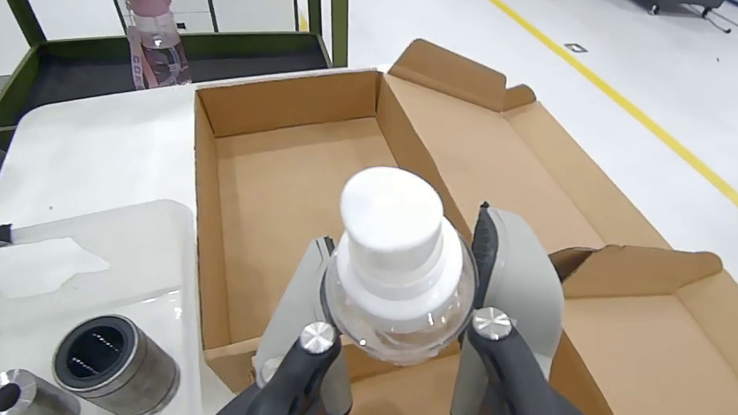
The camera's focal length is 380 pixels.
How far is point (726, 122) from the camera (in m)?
1.915
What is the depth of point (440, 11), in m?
2.395
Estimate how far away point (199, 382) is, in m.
0.203
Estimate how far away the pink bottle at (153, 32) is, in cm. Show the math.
Real size ≈ 9.6 cm
Edge pixels: (127, 36), (177, 29)
Size in pixels = √((177 - 127)² + (36 - 29)²) = 50 px
Distance = focal length · real size / size in pixels = 380 · 9.6 / 50 = 73.0 cm
